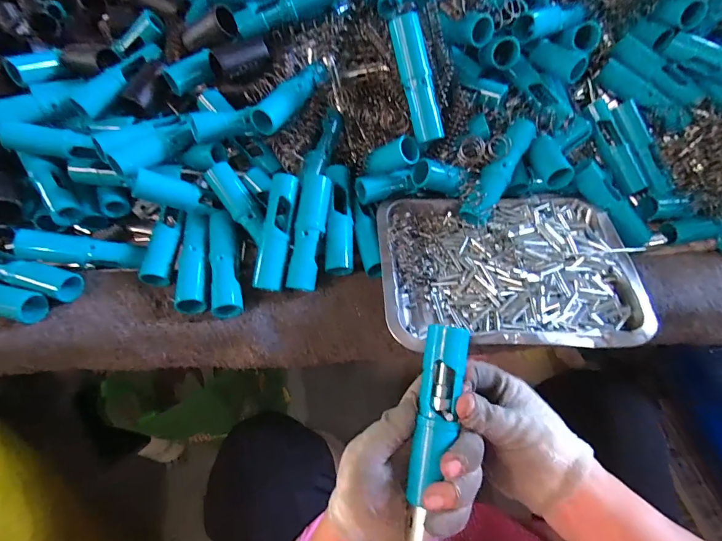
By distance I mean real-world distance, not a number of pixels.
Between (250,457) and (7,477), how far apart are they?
1.010 feet

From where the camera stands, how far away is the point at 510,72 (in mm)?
469

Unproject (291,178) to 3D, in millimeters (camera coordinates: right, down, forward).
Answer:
(-73, -97, 402)

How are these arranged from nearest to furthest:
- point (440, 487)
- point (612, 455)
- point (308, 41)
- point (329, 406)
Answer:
1. point (440, 487)
2. point (308, 41)
3. point (612, 455)
4. point (329, 406)

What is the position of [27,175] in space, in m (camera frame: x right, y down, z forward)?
(-0.364, -0.104, 0.416)

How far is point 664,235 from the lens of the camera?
45.7 cm

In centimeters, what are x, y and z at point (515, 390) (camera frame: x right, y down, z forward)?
(12.0, 9.3, 29.6)

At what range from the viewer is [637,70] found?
1.540 feet

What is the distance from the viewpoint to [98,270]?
0.424 m

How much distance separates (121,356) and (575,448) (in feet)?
1.335

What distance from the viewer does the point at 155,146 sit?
393mm

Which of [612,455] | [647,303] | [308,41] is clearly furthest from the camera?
[612,455]

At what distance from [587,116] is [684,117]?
0.106 meters

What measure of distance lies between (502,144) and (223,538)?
53.6 cm

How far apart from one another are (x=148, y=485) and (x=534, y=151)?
0.915m

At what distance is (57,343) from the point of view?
0.367 meters

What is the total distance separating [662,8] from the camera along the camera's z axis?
471 millimetres

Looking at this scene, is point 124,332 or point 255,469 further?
point 255,469

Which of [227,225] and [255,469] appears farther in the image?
[255,469]

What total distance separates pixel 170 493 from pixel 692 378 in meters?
0.994

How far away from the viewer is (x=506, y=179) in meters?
0.406

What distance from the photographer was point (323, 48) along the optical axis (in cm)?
45.2

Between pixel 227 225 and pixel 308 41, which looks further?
pixel 308 41
